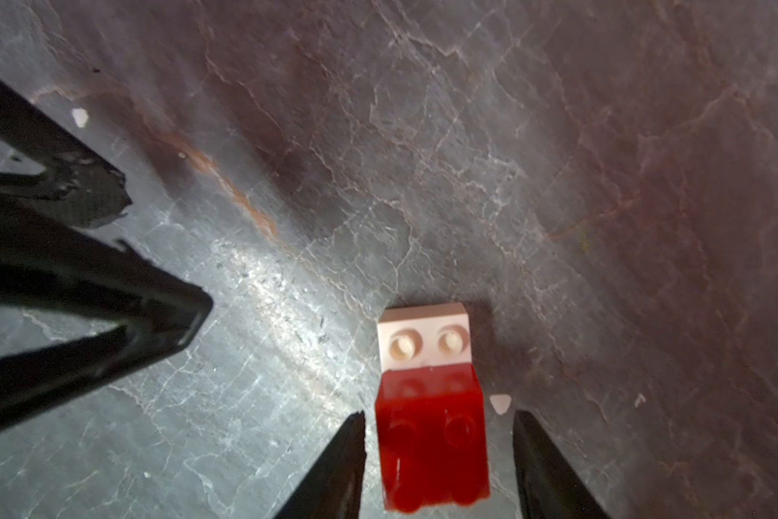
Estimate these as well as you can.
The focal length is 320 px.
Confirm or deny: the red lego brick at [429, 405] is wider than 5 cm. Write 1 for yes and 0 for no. 0
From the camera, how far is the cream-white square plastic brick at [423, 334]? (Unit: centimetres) roughly 11 cm
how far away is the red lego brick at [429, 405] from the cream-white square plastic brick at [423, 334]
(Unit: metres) roughly 0.02 m
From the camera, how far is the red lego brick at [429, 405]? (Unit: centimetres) roughly 9 cm
